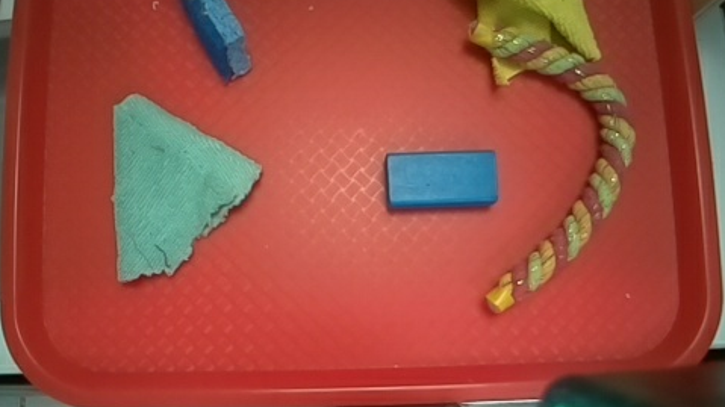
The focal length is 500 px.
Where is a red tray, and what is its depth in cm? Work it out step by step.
Location: (336, 345)
Edges: (6, 156), (707, 156)
Span in the image = 707 - 6 = 701 px
True span ≈ 41.2 cm
Distance from the camera = focal length × true span / span in the image = 500 × 41.2 / 701 = 29.4 cm
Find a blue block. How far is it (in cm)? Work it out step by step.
Location: (442, 180)
Edges: (386, 180), (497, 180)
Span in the image = 497 - 386 = 111 px
True span ≈ 6.2 cm
Distance from the camera = focal length × true span / span in the image = 500 × 6.2 / 111 = 27.9 cm
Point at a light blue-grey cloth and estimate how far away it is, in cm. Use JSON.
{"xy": [174, 186], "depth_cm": 28.8}
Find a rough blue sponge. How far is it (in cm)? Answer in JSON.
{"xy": [209, 12], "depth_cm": 26.9}
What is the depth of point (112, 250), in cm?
29.0
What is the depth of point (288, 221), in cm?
29.2
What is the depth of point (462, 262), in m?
0.290
